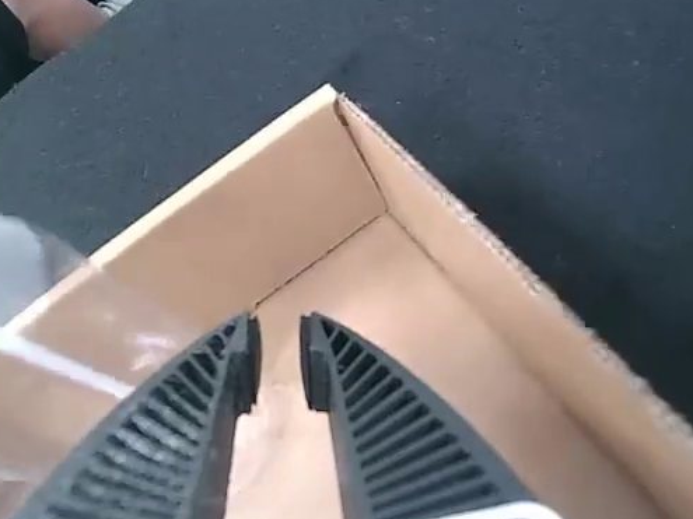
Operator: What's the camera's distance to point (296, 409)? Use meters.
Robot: 0.173 m
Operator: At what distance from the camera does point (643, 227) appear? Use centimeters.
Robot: 16.2 cm
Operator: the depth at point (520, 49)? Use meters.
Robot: 0.198 m
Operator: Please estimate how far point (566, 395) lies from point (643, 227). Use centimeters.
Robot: 5.0 cm
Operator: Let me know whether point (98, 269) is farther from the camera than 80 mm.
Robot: Yes
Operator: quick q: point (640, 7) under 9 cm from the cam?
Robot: No
